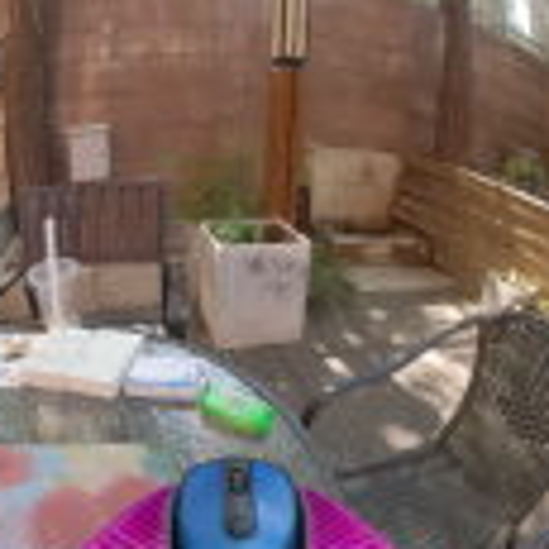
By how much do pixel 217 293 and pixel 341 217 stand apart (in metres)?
2.104

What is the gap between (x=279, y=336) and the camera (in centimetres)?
198.8

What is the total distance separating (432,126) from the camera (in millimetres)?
3725

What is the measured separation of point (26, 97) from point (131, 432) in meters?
2.974

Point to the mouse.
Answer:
(236, 546)

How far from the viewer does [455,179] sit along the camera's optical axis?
2.944m

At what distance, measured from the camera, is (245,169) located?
339.6 cm

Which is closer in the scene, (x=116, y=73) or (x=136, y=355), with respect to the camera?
(x=136, y=355)

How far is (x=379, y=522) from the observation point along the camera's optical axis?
2.347 ft

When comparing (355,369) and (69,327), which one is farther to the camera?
(355,369)

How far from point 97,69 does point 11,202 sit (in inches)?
48.53

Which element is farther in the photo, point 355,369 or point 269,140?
point 269,140

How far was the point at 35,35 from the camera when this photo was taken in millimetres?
2324

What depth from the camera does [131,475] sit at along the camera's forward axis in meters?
0.385

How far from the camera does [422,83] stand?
11.581 ft

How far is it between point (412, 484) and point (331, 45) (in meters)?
3.419

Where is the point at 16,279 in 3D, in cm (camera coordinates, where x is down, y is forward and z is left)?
(-1.1, 109.6, 77.4)

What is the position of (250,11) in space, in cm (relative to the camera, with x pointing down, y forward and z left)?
(-217.7, 291.6, 13.2)

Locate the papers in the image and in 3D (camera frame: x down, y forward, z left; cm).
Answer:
[26, 513], at (23.1, 31.1, 24.7)
